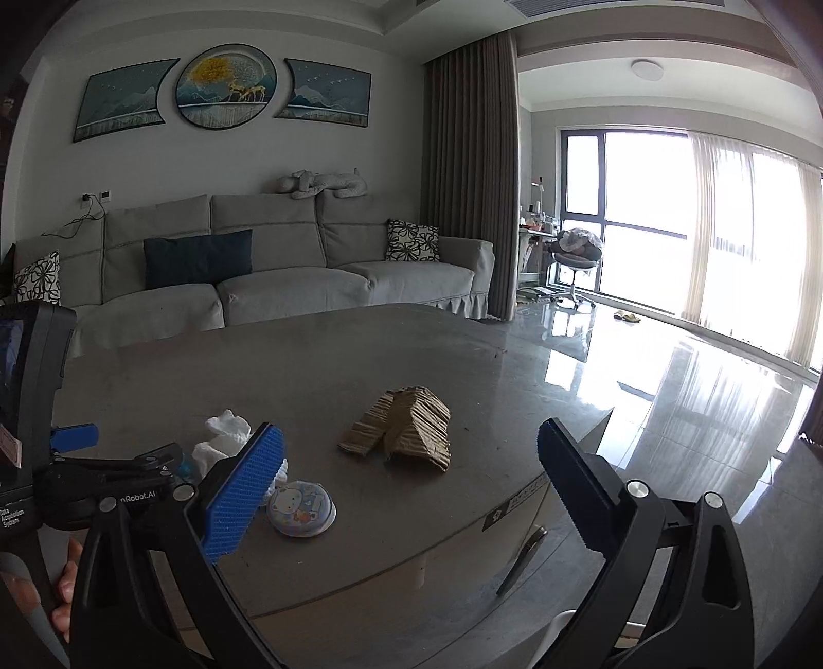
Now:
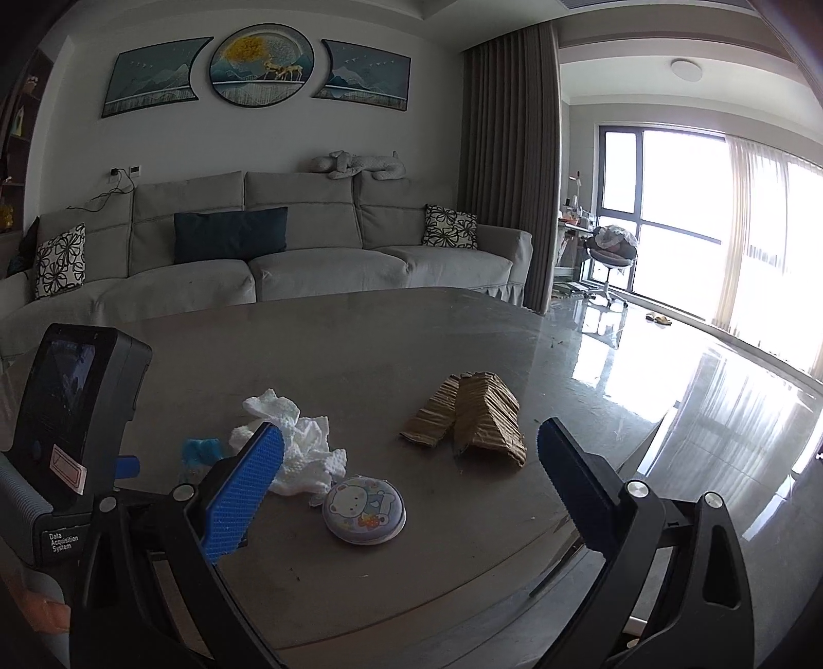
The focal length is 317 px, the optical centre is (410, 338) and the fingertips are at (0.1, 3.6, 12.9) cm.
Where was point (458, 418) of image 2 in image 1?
[388, 429]
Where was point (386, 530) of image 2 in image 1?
[317, 524]
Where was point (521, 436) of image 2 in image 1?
[448, 443]
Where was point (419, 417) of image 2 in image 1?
[354, 429]
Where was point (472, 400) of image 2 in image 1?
[401, 412]
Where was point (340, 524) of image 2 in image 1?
[280, 520]
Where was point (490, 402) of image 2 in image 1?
[416, 414]
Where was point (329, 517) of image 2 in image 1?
[272, 515]
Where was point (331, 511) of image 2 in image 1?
[273, 509]
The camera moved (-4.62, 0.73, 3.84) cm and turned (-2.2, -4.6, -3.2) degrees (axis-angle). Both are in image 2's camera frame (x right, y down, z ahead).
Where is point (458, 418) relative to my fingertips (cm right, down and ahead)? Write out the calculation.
Match in image 1: (388, 429)
Lens distortion: small
With the camera's turn undone = (388, 429) rotated by (2.2, 4.6, 3.2) degrees = (409, 415)
Shift in x = 409 − 458 = -49 px
Pixels from centre = 409 − 410 = -1 px
Depth = (focal length × move right − pixels from centre × move ahead) ÷ shift = (317 × (-4.62) − (-1) × 3.84) ÷ (-49) = (-1464.54 − (-3.84)) ÷ (-49) = -1460.7 ÷ (-49) = 29.8 cm
Right of the camera ≈ 4.6 cm
Down from the camera ≈ 7.7 cm
Offset = (right, down, depth) − fingertips = (4.6, 7.7, 29.8) − (0.1, 3.6, 12.9) = (4.5, 4.1, 16.9) cm
Between the fingers? no
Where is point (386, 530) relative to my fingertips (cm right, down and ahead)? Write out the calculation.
Match in image 1: (317, 524)
Lens distortion: too large to triangulate
Estimated depth ≈ 17.6 cm
Right of the camera ≈ -1.5 cm
Down from the camera ≈ 12.3 cm
Offset = (right, down, depth) − fingertips = (-1.5, 12.3, 17.6) − (0.1, 3.6, 12.9) = (-1.6, 8.7, 4.7) cm
Between the fingers? no
